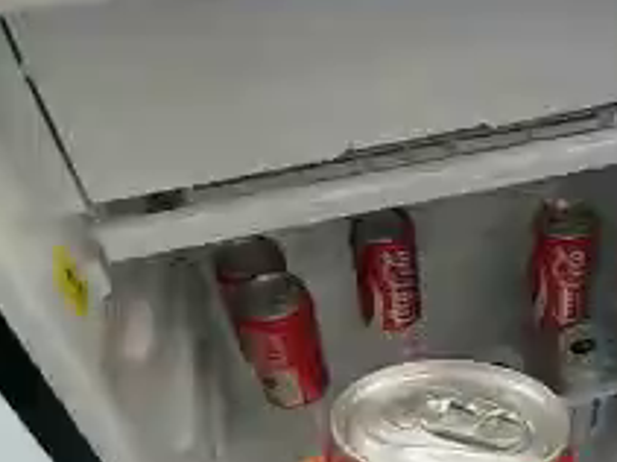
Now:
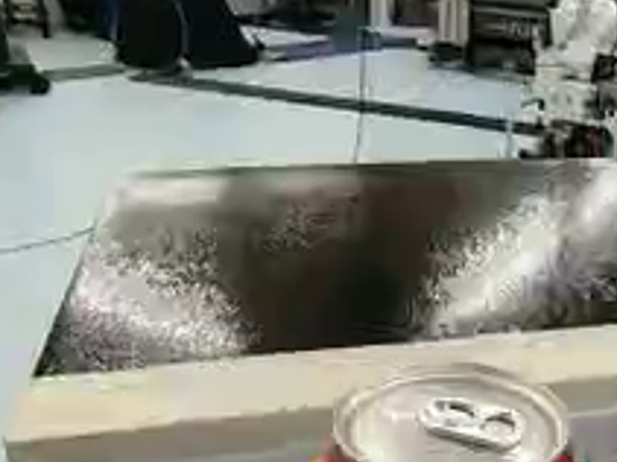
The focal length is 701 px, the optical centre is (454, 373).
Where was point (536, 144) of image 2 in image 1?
out of view
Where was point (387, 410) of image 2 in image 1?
moved
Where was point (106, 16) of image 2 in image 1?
out of view
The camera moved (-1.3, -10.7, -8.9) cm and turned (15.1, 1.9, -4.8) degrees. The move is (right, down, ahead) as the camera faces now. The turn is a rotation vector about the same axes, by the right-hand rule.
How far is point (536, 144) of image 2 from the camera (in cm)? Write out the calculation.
Match in image 1: out of view, so can't triangulate
Estimated depth ≈ 319.3 cm
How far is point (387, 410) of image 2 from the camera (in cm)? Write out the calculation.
Match in image 1: it moved, so can't triangulate
Estimated depth ≈ 17.6 cm
